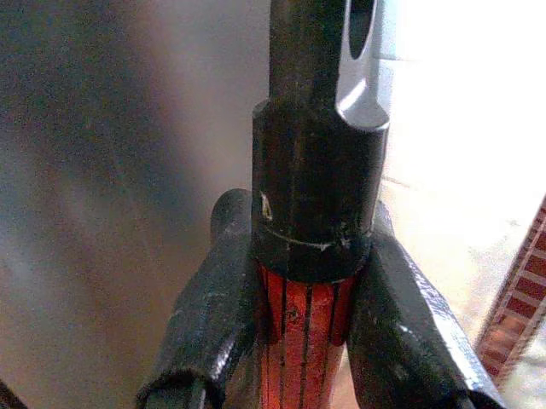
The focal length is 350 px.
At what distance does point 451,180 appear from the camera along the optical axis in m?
0.609

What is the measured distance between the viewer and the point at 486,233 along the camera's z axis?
1.976 feet

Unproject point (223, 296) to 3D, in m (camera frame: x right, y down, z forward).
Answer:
(-0.009, 0.016, 0.060)

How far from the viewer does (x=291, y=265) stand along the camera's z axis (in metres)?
0.063

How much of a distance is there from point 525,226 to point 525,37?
11.05 inches

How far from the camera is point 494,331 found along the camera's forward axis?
67.0 centimetres

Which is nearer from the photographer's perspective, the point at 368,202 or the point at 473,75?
the point at 368,202

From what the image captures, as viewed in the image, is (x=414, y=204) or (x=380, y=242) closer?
(x=380, y=242)

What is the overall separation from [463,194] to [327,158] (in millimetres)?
636

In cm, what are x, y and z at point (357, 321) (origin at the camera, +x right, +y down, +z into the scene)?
(1.6, 2.4, 6.9)

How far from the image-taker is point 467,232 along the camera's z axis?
2.055ft

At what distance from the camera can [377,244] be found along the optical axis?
0.071 meters

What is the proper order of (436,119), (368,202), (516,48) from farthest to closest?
(436,119), (516,48), (368,202)

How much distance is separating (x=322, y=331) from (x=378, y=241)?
22mm

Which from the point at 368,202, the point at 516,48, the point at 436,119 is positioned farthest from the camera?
the point at 436,119

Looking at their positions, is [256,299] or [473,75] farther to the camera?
[473,75]

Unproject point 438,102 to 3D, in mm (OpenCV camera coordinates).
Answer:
(267, -163, 568)

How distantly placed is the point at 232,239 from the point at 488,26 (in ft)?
1.824

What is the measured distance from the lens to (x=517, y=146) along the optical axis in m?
0.508

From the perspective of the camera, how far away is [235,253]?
0.227 ft

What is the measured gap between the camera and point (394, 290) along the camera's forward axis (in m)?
0.061

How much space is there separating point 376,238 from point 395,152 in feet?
2.099
